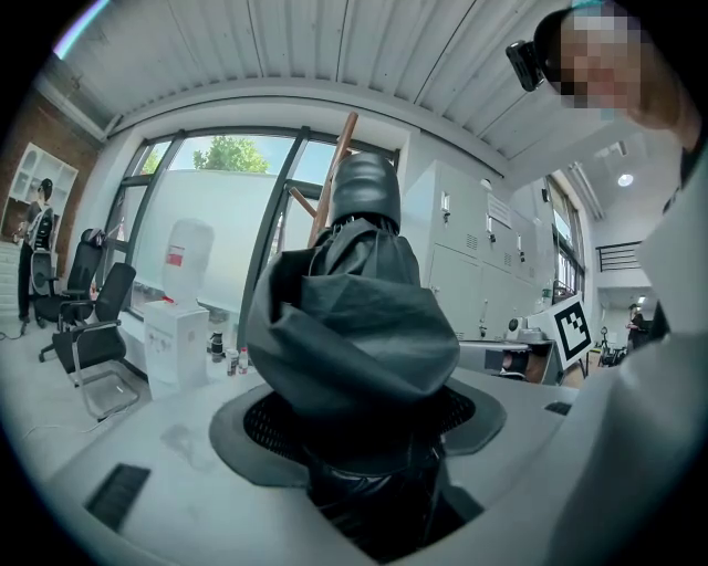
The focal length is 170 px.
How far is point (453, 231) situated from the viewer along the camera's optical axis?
0.659 m

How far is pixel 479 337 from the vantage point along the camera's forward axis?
2.170 ft

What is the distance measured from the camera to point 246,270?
118.7cm

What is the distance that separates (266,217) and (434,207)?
115.2 cm

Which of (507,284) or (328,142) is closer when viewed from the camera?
(507,284)

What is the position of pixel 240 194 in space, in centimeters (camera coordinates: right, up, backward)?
(-102.2, 77.7, -119.5)

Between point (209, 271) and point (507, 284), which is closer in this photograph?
point (507, 284)

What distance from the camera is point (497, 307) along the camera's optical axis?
2.265ft

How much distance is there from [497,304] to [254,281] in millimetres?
1512

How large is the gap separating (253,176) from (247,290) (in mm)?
1029

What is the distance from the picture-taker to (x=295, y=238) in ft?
4.358

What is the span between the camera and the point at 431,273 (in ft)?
2.074

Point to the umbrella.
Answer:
(354, 320)

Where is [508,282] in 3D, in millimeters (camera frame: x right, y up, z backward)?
(803, -1, -713)

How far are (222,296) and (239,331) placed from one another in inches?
13.40

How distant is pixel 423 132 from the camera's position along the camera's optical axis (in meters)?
1.189

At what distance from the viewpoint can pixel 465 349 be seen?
15.5 cm

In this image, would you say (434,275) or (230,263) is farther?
(230,263)
